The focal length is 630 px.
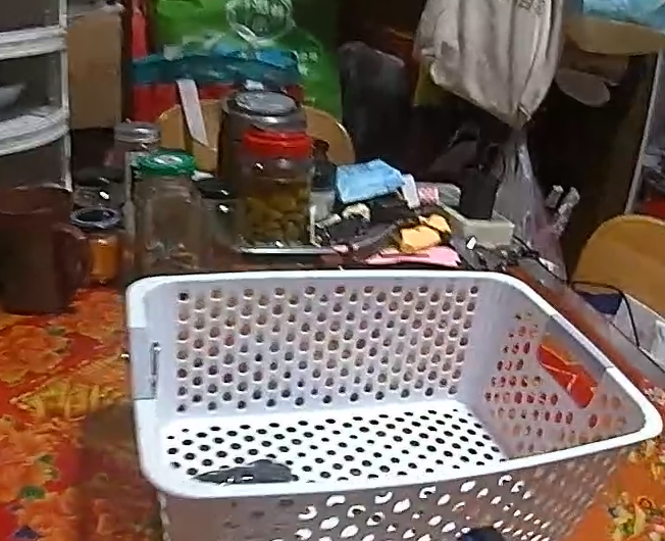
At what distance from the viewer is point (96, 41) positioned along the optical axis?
96.6 cm

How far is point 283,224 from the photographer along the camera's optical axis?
75.8 centimetres

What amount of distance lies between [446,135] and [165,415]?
0.998 m

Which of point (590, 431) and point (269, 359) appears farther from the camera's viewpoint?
point (269, 359)

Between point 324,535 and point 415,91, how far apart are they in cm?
121.0

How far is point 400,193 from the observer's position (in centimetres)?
88.0

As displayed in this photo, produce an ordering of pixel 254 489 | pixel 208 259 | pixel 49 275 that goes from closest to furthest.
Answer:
pixel 254 489 < pixel 49 275 < pixel 208 259

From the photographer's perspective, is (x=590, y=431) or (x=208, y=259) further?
(x=208, y=259)

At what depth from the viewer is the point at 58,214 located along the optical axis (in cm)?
55.5

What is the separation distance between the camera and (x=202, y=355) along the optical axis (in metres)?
0.440

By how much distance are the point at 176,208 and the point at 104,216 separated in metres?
0.088

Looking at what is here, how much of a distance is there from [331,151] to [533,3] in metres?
0.479

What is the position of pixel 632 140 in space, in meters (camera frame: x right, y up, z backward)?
(1.178, 0.514, -2.193)

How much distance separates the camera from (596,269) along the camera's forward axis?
938mm

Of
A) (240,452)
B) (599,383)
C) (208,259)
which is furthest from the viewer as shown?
(208,259)

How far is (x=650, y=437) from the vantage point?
32.9 cm

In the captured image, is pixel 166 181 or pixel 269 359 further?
pixel 166 181

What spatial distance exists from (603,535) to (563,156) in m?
0.928

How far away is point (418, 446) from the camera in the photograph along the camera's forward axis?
18.30 inches

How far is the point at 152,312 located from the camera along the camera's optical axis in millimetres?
400

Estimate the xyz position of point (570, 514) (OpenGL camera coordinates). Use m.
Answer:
(0.156, -0.144, -0.353)

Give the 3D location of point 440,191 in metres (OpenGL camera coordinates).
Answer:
(0.174, 0.127, -0.992)

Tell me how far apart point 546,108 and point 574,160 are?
0.392ft
